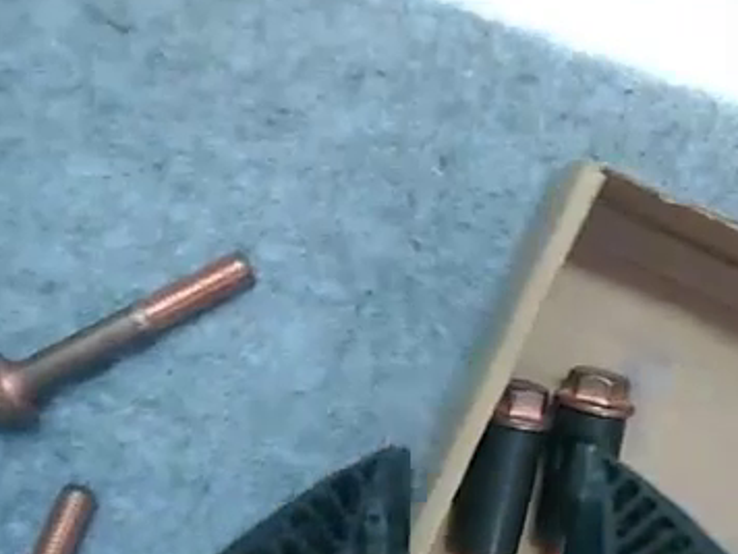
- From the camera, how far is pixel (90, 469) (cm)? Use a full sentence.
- Pixel (90, 469) is at a depth of 25.3 cm.
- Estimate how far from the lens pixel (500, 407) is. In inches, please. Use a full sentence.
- Looking through the camera, pixel (500, 407) is about 9.0 in away.
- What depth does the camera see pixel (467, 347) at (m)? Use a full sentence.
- In camera coordinates, pixel (467, 347) has a depth of 0.246 m.
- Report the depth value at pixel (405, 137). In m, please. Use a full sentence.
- The depth of pixel (405, 137) is 0.244 m.
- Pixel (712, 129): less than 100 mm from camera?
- Nope.
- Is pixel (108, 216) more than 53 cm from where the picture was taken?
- Nope.
